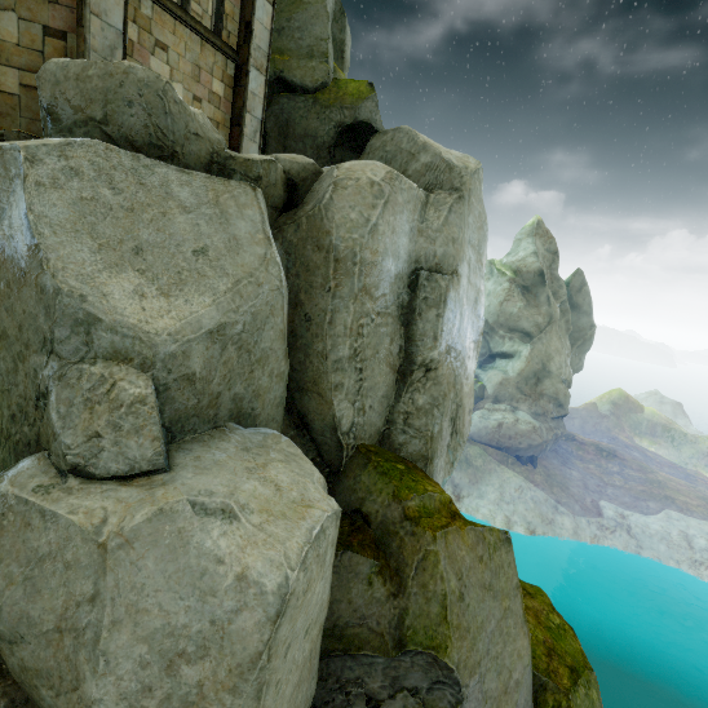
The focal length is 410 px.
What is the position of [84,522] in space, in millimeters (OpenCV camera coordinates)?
(-3123, 1953, 4570)

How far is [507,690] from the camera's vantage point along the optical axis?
8497mm

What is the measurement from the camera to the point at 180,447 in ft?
19.6

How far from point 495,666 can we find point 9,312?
1086cm

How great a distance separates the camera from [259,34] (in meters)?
11.3

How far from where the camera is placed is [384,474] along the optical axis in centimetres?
912

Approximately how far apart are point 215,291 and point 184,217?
138cm

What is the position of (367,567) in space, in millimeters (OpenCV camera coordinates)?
(252, 4152, 7803)

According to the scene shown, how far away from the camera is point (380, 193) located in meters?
9.09

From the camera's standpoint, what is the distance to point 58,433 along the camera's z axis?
497 centimetres

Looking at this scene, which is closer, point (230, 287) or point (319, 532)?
point (319, 532)

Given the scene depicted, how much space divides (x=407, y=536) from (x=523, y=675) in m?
4.47

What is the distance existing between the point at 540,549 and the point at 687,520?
16.9 m

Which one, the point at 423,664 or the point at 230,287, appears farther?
the point at 423,664

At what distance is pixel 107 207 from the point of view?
20.2 ft

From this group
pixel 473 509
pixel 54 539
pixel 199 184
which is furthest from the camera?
pixel 473 509

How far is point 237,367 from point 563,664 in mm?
11714

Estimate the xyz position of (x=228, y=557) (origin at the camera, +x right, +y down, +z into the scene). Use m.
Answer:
(-1.46, 2.36, 4.61)

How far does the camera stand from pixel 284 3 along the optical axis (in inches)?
581

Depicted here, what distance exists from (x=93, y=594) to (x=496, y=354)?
56053 millimetres

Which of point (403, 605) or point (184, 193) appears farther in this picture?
point (403, 605)

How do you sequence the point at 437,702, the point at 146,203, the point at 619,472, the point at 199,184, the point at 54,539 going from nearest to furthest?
the point at 54,539
the point at 146,203
the point at 199,184
the point at 437,702
the point at 619,472

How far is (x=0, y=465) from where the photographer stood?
6.36 meters
